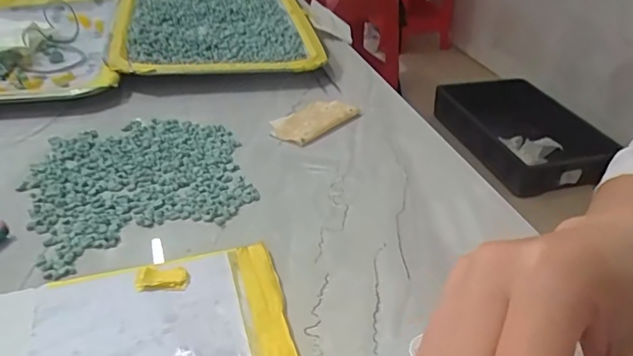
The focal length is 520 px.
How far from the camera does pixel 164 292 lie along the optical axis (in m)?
0.252

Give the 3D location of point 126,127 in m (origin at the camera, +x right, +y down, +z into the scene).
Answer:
(-0.140, -0.037, 0.390)

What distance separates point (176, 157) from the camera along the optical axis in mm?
351

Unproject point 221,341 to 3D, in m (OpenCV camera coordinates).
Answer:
(-0.042, 0.073, 0.230)

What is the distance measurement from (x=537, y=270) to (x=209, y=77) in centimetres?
35.3

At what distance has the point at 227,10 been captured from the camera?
62.1 centimetres

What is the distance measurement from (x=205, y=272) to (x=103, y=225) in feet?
0.240

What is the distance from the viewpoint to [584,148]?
6.197 ft

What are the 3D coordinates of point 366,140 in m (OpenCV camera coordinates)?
(0.038, -0.028, 0.393)

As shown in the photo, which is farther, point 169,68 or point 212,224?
point 169,68

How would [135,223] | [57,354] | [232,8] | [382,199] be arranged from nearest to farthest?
[57,354] < [135,223] < [382,199] < [232,8]

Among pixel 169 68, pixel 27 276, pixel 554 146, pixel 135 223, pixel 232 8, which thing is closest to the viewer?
pixel 27 276

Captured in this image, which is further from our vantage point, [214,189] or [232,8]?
[232,8]

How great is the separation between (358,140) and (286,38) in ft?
0.620

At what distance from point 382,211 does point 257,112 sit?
15.3 centimetres

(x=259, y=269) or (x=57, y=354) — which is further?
(x=259, y=269)

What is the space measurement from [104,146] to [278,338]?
0.203m

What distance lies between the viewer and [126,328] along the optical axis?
0.234m

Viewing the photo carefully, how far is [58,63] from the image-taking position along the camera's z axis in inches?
19.02

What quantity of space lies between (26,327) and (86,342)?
0.032 metres

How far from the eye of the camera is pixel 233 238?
29.3 cm

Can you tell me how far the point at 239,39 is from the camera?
0.530 meters

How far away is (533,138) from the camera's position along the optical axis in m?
1.982
